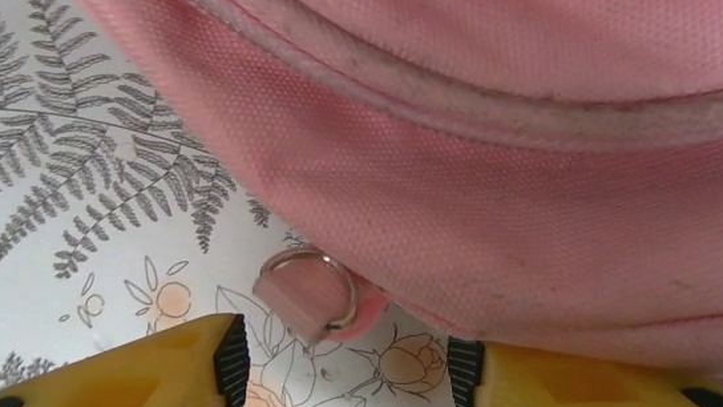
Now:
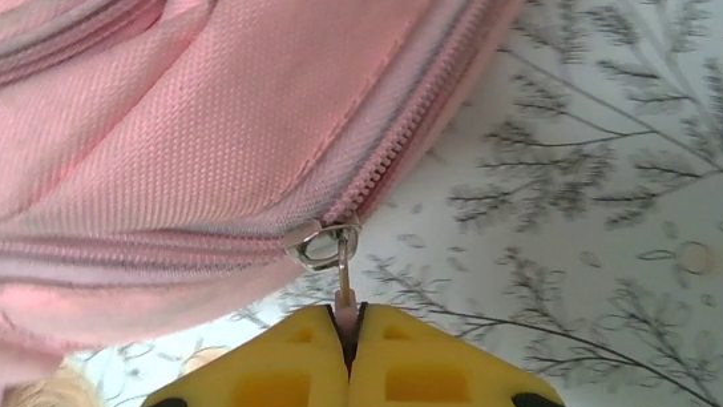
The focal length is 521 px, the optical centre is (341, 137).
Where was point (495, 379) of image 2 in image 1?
on the gripper
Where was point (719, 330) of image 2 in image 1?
out of view
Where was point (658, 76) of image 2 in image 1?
out of view
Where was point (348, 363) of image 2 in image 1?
on the gripper
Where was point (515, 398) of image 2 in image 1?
on the gripper
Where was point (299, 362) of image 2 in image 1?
on the gripper
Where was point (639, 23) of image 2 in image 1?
out of view
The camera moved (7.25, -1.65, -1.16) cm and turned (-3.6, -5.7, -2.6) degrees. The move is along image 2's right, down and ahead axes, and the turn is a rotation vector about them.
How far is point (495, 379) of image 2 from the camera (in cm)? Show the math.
Match in image 1: it moves with the camera, so can't triangulate
Estimated depth ≈ 6.6 cm
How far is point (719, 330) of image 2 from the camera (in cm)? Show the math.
Match in image 1: out of view, so can't triangulate
Estimated depth ≈ 14.1 cm
